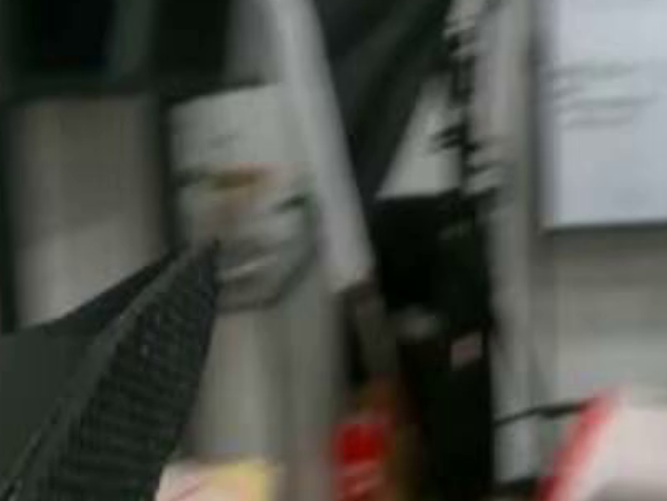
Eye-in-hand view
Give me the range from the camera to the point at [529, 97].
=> The depth is 245 cm.
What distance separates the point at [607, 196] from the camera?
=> Looks like 242 cm.
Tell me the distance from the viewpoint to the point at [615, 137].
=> It's 239 cm away.
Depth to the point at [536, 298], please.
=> It's 260 cm away.
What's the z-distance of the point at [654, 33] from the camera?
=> 234 cm.
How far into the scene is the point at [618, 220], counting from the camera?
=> About 242 cm.
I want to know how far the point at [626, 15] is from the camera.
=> The point at [626, 15] sits about 234 cm away.
